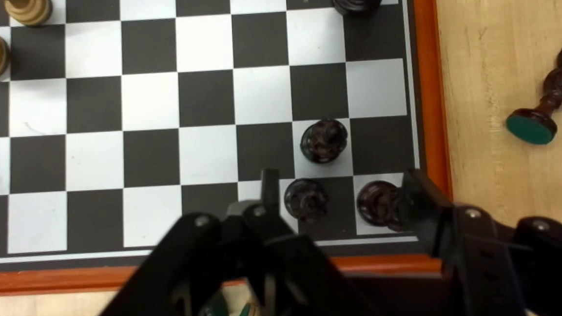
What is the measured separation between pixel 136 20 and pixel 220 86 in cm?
7.7

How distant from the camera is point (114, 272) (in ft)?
0.811

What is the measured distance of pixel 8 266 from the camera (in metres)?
0.247

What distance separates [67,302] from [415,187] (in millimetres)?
255

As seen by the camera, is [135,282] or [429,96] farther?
[429,96]

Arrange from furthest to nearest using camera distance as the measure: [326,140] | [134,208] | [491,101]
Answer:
[491,101] → [134,208] → [326,140]

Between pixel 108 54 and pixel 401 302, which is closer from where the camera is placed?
pixel 401 302

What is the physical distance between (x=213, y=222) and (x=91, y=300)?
204 mm

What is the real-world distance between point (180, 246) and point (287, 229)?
0.104 feet

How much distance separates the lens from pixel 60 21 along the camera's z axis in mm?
254

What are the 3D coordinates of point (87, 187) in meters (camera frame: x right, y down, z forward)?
(-0.135, 0.020, 0.249)

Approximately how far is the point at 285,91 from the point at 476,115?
0.146m

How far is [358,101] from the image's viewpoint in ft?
0.820

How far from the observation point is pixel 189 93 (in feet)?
0.825

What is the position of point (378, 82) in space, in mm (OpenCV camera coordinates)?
(69, -53, 250)

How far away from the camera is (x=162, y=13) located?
0.834 ft

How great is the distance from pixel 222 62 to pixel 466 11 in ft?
0.621

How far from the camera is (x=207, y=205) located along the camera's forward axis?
248mm

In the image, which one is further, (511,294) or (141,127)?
(141,127)

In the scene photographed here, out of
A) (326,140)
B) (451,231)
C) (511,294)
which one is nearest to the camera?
(511,294)

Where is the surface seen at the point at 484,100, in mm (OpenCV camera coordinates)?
(153, -44, 269)

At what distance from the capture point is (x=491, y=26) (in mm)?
271

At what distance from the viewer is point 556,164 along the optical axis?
10.52 inches
